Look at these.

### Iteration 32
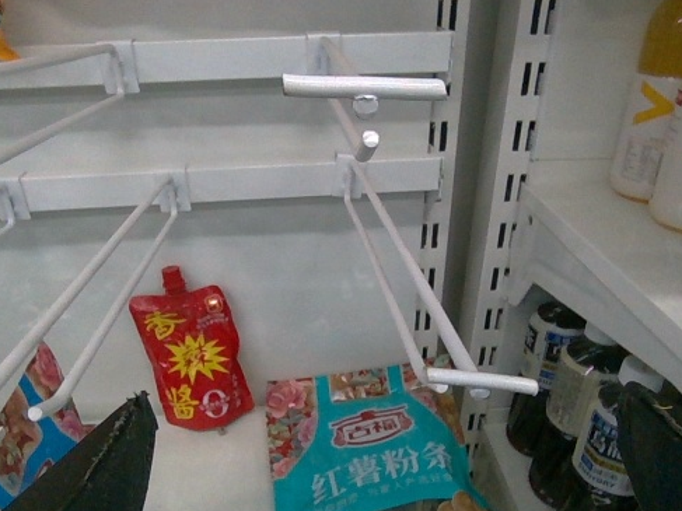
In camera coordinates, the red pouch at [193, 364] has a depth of 548 millimetres.

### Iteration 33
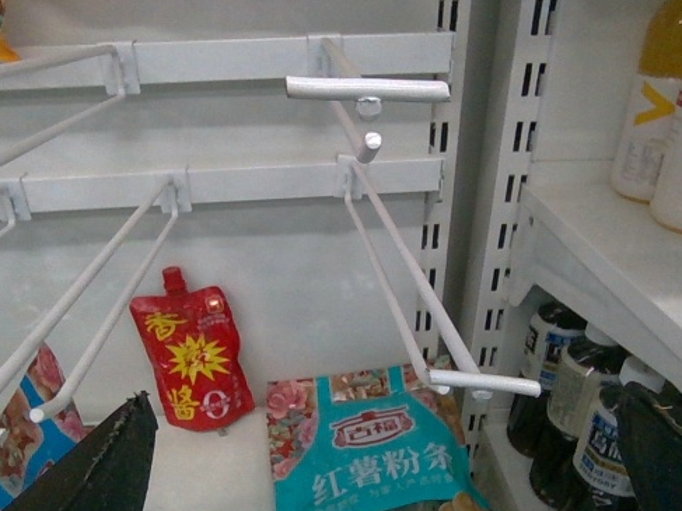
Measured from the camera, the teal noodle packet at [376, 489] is 446 millimetres away.
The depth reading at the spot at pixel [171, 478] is 514 millimetres.
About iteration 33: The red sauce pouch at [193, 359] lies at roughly 548 millimetres from the camera.
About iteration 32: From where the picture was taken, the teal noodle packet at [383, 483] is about 450 millimetres away.
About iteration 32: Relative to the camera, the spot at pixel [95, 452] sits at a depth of 79 millimetres.
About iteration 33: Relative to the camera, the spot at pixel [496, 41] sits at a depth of 501 millimetres.
